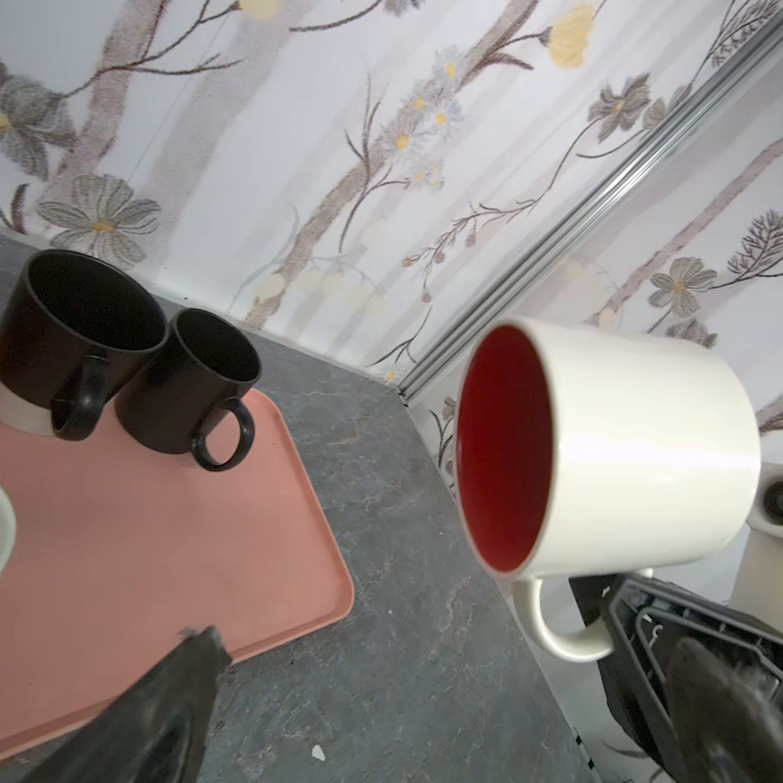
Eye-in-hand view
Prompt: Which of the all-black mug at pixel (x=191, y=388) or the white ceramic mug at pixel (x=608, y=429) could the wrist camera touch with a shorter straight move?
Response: the white ceramic mug

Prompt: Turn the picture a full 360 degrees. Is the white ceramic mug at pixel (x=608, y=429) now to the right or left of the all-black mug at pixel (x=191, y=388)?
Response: right

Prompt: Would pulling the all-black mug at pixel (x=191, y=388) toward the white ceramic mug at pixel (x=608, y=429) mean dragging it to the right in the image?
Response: yes

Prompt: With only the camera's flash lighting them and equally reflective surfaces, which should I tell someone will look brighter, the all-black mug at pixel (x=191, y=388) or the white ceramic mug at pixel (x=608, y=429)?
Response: the white ceramic mug

